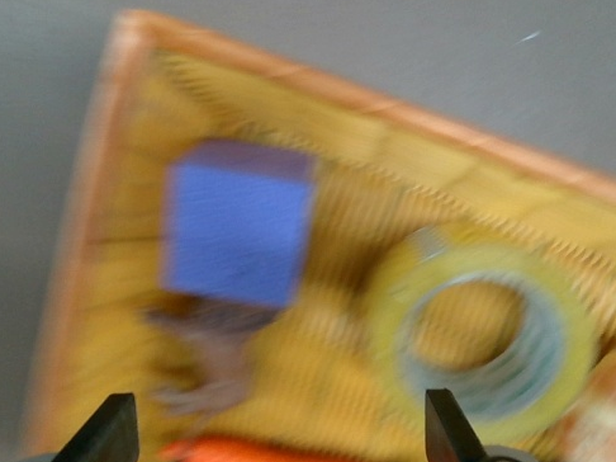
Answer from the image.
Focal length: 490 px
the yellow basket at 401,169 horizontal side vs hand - Right.
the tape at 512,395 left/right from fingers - 11.5 centimeters to the right.
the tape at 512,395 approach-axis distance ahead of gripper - 8.6 centimeters.
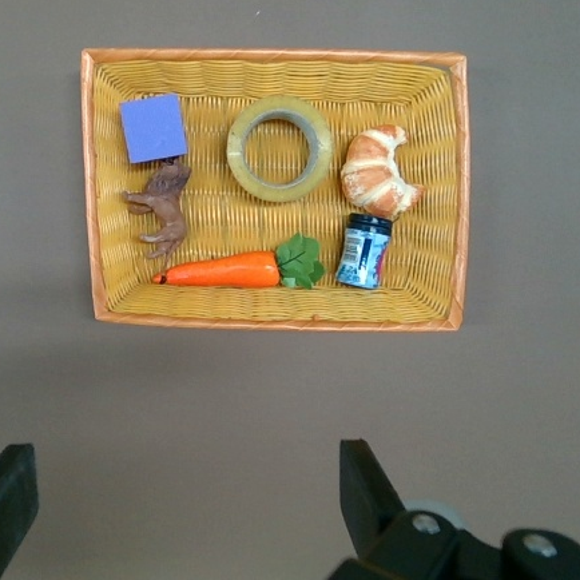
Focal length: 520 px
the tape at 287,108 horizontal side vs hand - Right.
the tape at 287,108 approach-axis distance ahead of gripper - 39.4 centimeters.
